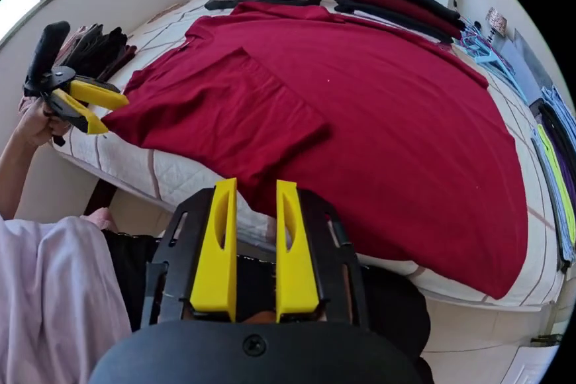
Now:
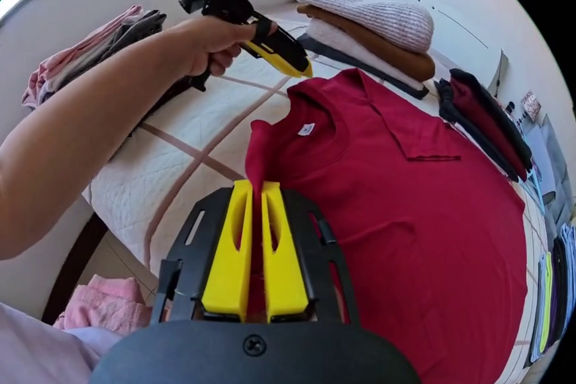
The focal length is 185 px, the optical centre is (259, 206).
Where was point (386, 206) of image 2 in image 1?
[225, 59]
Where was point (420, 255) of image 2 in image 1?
[255, 73]
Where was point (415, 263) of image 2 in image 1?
[247, 78]
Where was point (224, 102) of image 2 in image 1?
[143, 60]
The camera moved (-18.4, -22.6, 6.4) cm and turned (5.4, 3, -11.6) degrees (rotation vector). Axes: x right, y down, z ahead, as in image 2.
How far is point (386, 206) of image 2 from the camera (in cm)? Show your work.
Same point in image 1: (225, 59)
Lens distortion: too large to triangulate
Depth ≈ 20.3 cm
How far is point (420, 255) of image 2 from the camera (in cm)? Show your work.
Same point in image 1: (255, 73)
Lens distortion: too large to triangulate
Depth ≈ 17.5 cm
